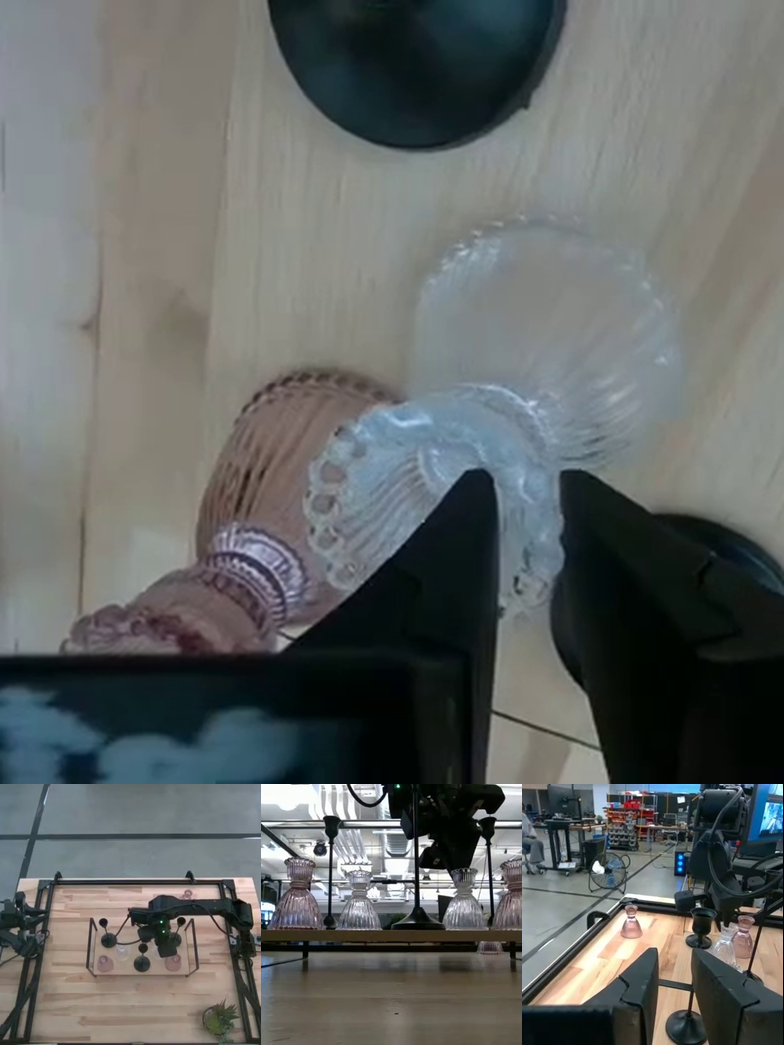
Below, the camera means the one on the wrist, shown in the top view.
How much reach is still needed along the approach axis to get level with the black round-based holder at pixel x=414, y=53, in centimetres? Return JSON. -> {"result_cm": 7.3}
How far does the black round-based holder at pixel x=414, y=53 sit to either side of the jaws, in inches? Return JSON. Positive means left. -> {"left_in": 0.9}
